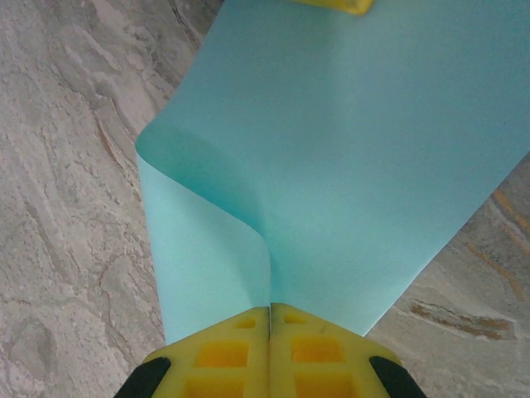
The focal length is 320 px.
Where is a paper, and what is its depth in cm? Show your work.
Position in the image: (326, 144)
Edge pixels: (140, 171), (509, 171)
Size in pixels = 509 - 140 = 369 px
Actual size ≈ 11.3 cm
Depth = focal length × actual size / size in pixels = 320 × 11.3 / 369 = 9.8 cm
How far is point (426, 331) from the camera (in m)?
0.089
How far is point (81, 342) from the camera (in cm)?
14.2
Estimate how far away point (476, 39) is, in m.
0.077
